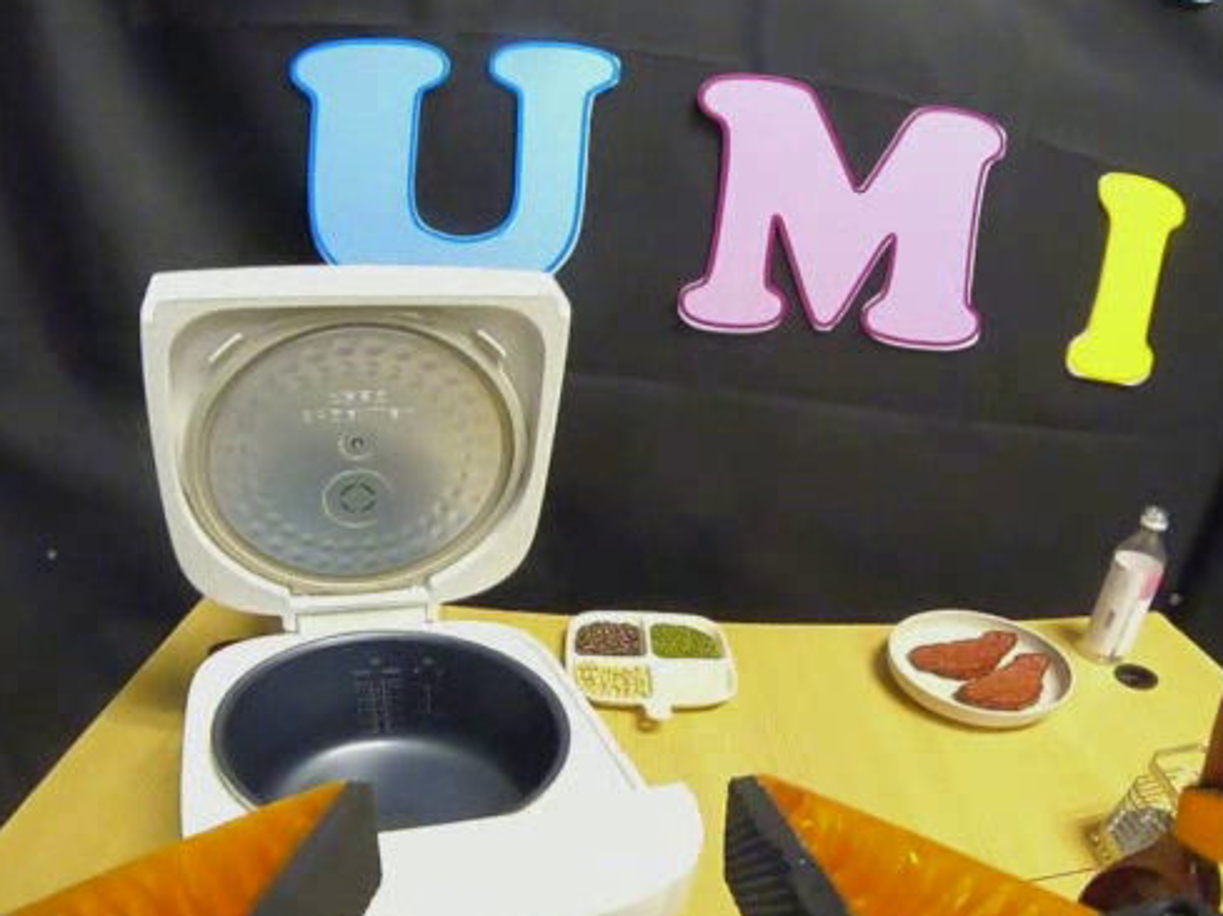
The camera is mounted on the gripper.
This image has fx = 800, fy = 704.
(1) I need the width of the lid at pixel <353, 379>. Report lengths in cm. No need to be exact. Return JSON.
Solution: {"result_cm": 24}
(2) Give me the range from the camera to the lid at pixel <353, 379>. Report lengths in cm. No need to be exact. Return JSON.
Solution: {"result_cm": 43}
